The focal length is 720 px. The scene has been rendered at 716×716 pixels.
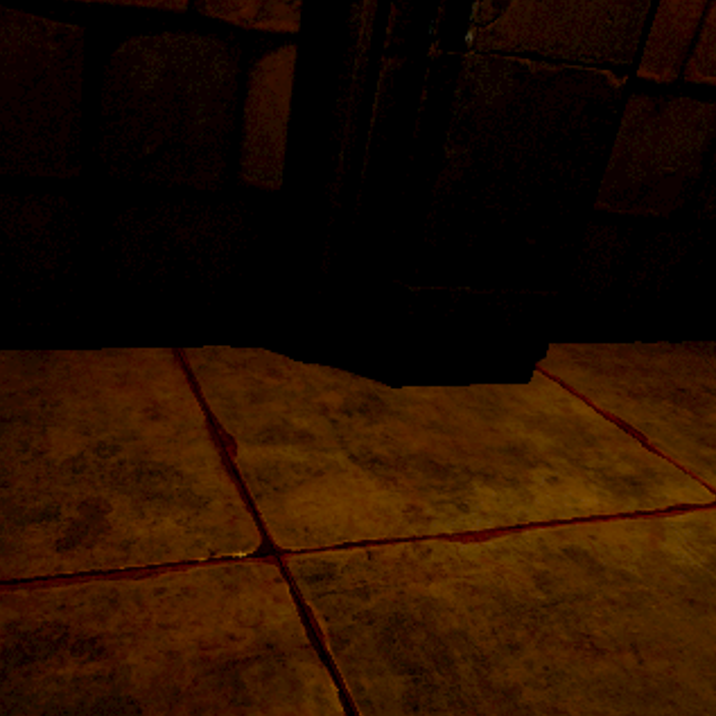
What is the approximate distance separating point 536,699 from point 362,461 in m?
0.66

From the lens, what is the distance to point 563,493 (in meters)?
1.63

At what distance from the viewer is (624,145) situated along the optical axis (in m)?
2.33

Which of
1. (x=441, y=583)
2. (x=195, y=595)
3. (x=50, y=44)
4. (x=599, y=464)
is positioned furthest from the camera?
(x=599, y=464)

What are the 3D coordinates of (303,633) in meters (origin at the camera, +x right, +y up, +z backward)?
(-0.09, -0.43, -1.08)

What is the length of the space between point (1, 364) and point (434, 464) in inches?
42.9

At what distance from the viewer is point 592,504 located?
5.26 feet

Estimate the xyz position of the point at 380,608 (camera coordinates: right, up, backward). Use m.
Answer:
(0.03, -0.42, -1.17)

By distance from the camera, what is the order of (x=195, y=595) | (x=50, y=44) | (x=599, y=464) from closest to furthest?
(x=195, y=595) < (x=50, y=44) < (x=599, y=464)

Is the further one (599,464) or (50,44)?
(599,464)

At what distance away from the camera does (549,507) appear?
5.13 feet

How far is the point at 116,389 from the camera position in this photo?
1.71m

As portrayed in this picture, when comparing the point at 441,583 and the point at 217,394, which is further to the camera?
the point at 217,394

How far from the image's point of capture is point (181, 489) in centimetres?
138

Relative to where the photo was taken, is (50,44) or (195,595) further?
(50,44)

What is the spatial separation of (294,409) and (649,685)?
3.17 feet

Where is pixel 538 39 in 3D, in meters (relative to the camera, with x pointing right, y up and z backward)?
(0.39, 0.70, -1.76)

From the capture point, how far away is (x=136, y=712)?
886mm

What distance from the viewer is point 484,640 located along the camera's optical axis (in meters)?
1.15

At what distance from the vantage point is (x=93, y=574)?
1108mm

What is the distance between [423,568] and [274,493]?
1.09 feet

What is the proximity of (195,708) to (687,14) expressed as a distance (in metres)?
2.23

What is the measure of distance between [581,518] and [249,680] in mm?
847
